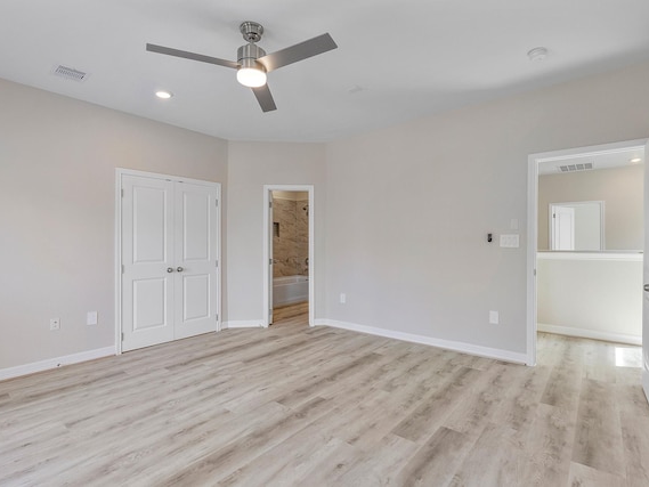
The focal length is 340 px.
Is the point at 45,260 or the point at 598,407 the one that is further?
the point at 45,260

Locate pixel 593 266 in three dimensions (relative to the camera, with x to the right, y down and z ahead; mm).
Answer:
(3432, 291, 4491)

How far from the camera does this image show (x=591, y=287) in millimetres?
4502

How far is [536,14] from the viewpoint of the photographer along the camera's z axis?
2258mm

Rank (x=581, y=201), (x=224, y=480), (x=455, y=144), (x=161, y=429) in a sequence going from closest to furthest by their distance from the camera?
(x=224, y=480)
(x=161, y=429)
(x=455, y=144)
(x=581, y=201)

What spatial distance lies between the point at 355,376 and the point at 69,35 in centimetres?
351

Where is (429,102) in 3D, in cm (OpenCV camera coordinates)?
(111, -150, 368)

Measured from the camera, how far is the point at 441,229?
4036mm

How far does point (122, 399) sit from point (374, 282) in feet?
10.1

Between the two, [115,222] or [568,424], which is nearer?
[568,424]

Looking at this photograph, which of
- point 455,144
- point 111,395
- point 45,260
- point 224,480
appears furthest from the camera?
point 455,144

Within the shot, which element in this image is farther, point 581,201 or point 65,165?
point 581,201

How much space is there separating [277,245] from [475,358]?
5465mm

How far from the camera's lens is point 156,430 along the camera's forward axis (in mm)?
2222

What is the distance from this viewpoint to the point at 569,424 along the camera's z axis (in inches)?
92.5

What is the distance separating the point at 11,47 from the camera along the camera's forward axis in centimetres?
252

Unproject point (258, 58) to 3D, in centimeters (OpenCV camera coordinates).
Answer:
(-43, -118, 219)

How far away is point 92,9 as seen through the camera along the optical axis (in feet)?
6.98

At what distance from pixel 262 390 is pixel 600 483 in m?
2.18

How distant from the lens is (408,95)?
349 cm

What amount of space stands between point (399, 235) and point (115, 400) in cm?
339

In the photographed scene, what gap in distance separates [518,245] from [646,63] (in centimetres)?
176

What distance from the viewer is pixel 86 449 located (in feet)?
6.59
